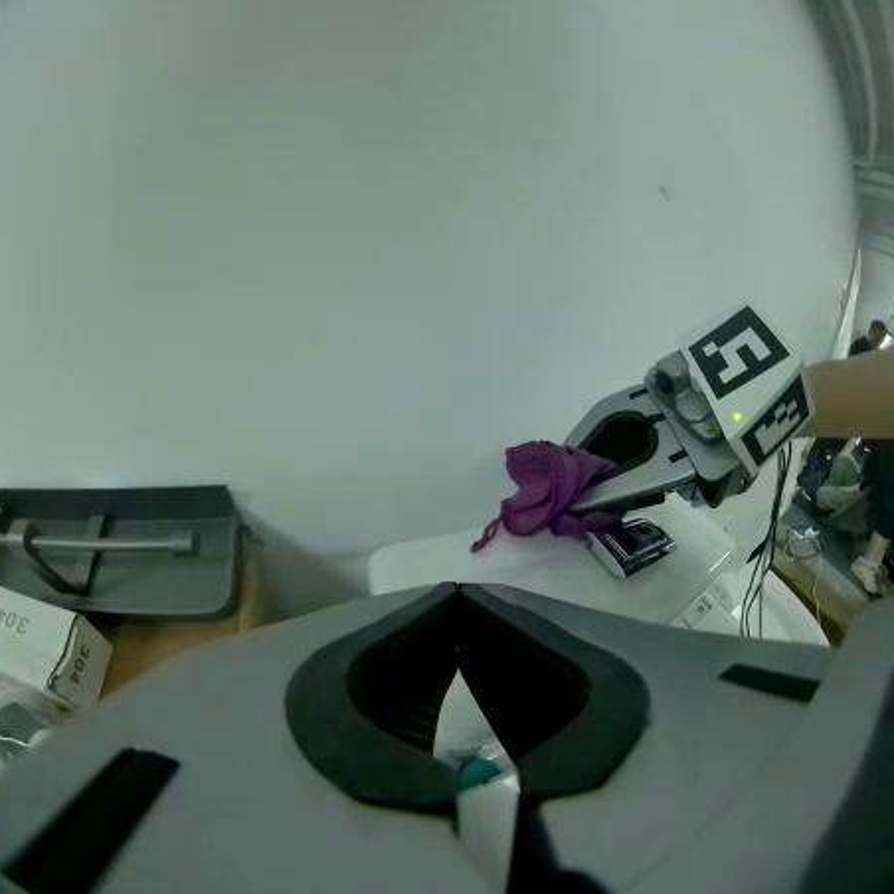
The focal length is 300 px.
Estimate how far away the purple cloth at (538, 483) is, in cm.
22.1
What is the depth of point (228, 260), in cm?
15.0
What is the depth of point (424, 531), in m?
0.341
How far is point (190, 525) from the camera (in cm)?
21.1
